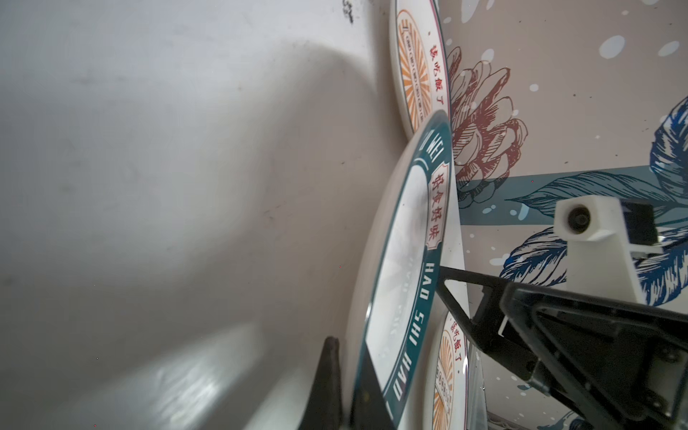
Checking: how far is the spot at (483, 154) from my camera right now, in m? Approx. 0.437 m.
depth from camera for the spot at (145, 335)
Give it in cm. Approx. 5.9 cm.
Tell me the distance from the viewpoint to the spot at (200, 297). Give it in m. Approx. 0.070 m.
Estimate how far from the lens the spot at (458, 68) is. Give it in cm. Approx. 41.9 cm.
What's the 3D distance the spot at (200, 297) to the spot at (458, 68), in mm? Approx. 494 mm.
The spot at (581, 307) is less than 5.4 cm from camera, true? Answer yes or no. No.
